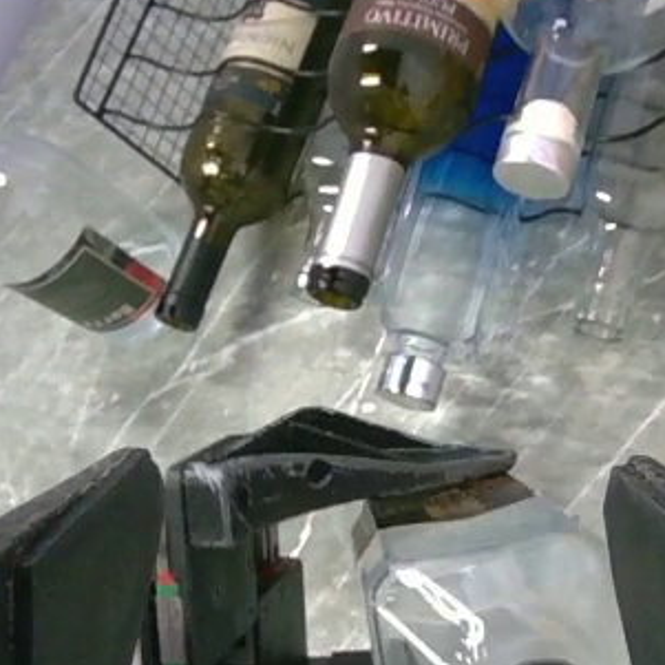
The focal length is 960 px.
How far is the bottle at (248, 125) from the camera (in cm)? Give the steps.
True size ≈ 7.1 cm
Edge pixels: (201, 107), (304, 147)
Apparent size = √((304 − 201)² + (147 − 107)²) = 110 px
Depth = focal length × true size / apparent size = 960 × 7.1 / 110 = 62.0 cm
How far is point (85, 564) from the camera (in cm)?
11.5
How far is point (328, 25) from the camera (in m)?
0.640
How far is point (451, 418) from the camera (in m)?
0.556
